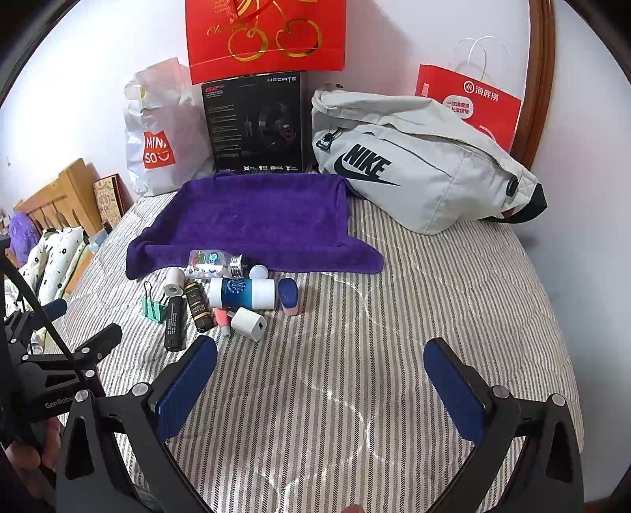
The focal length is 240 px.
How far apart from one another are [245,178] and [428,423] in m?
0.485

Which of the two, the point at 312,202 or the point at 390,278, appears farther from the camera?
the point at 312,202

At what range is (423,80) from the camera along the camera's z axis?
337 mm

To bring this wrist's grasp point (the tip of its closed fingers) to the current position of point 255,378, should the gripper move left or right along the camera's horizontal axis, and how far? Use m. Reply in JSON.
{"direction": "left", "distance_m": 0.069}

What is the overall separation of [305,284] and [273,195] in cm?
21.4

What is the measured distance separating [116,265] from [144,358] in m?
0.225

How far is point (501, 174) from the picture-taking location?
0.264m

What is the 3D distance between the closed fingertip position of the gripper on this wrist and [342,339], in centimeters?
13.8

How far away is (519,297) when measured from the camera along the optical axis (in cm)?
29.0

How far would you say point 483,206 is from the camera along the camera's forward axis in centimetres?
30.5

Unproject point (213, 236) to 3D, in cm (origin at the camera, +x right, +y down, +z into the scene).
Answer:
(-17.4, -5.1, 36.5)

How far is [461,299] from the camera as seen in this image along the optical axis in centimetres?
29.1

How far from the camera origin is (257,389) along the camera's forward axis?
217 millimetres

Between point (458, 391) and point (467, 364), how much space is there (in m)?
0.209

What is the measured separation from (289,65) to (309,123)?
0.455 ft

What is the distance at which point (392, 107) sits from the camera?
13.09 inches

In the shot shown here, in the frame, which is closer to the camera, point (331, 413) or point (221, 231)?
point (331, 413)

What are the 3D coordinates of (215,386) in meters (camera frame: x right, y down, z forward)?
(-0.110, 0.123, 0.216)

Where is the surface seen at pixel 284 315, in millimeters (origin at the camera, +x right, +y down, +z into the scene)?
(-42, 55, 279)

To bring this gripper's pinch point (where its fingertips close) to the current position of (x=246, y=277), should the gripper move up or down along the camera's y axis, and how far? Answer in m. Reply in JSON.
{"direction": "up", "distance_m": 0.025}

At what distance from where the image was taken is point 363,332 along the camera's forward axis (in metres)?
0.264

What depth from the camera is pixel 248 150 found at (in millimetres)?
466

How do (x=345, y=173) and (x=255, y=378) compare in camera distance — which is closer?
(x=255, y=378)

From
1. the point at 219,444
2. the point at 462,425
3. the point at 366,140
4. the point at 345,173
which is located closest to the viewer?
the point at 462,425

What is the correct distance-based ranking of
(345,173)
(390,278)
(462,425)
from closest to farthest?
(462,425) < (390,278) < (345,173)

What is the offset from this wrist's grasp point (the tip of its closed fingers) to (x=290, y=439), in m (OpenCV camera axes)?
(-0.030, 0.123, 0.056)

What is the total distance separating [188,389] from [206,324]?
20.0 cm
